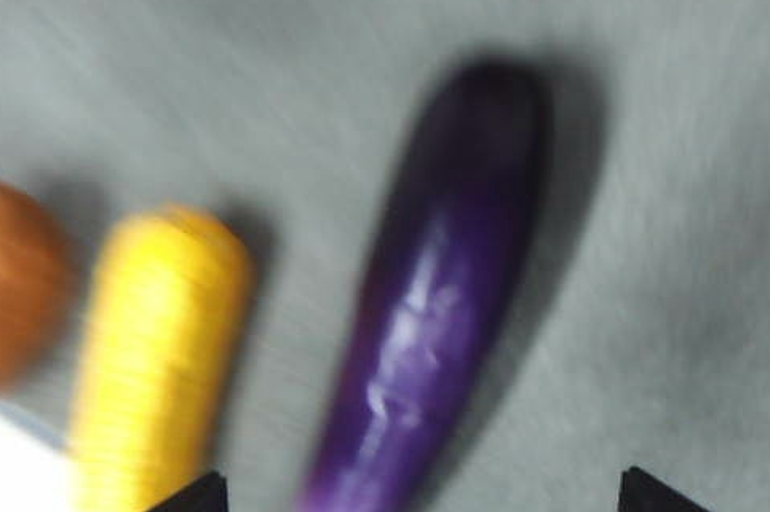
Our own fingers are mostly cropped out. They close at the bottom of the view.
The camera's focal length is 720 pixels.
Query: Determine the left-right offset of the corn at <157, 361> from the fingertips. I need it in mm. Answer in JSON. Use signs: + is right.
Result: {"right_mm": -89}
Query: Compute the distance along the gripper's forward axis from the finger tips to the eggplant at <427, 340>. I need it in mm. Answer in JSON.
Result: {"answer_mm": 87}
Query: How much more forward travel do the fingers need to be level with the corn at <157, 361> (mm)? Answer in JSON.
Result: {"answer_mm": 114}
